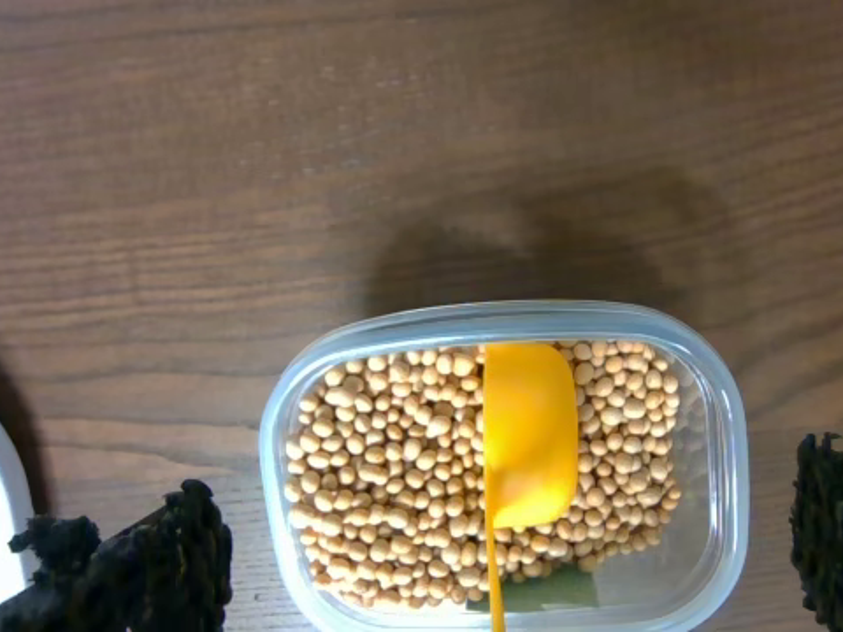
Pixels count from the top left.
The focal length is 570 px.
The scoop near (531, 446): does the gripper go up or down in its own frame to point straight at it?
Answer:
down
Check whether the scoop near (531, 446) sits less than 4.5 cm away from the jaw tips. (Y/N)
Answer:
N
